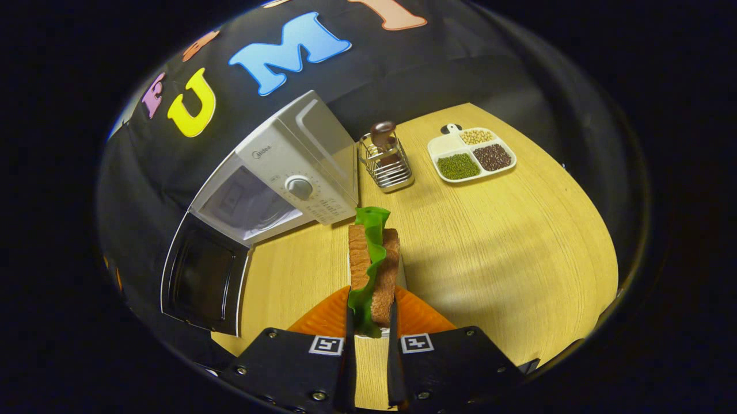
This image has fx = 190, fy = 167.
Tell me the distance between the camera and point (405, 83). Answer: about 41.7 cm
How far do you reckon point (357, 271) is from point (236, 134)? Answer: about 70.6 cm
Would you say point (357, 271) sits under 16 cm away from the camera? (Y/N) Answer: Y
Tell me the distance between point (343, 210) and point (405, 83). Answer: about 46.3 cm
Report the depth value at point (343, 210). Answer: about 33.7 cm
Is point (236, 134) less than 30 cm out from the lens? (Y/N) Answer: N
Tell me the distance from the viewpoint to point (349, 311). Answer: about 9.3 cm
